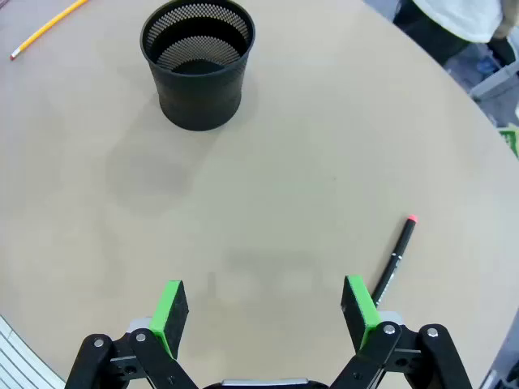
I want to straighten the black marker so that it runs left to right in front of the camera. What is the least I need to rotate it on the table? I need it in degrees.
57 degrees
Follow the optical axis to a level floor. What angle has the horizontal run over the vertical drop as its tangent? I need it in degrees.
13 degrees
